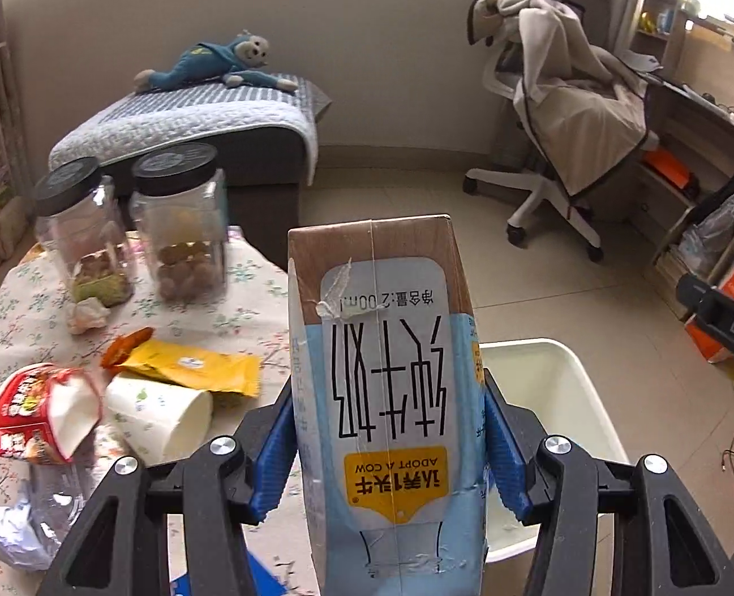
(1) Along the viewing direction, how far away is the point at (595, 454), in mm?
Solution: 305 mm.
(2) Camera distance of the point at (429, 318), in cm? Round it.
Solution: 9 cm.
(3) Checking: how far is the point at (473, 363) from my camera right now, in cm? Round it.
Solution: 9 cm.
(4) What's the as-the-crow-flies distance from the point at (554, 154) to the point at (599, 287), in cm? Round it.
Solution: 46 cm.
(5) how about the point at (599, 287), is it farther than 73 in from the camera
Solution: No.
